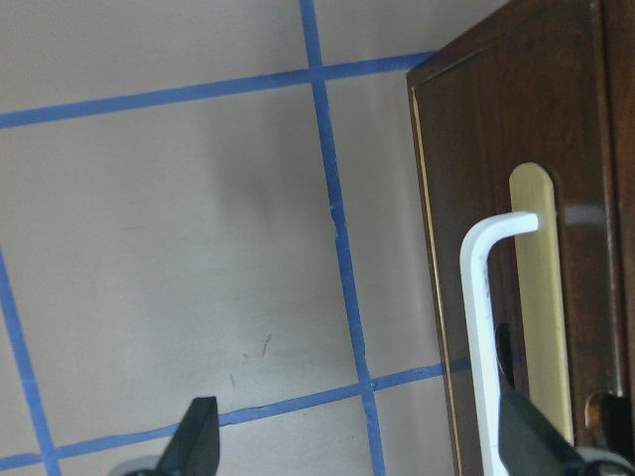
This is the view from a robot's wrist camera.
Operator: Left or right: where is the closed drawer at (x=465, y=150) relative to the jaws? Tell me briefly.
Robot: My answer: right.
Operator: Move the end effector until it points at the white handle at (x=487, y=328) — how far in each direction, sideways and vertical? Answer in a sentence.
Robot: Shift it 2.5 inches right and 0.5 inches up.
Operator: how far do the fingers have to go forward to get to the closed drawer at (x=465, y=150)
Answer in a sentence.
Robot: I'd say 4.4 inches.
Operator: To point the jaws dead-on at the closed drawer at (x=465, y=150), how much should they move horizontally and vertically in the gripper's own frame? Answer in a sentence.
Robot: Move the gripper 2.7 inches right and 3.8 inches up.
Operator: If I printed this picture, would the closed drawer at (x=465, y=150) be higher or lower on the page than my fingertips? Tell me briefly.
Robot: The closed drawer at (x=465, y=150) is higher in the picture.
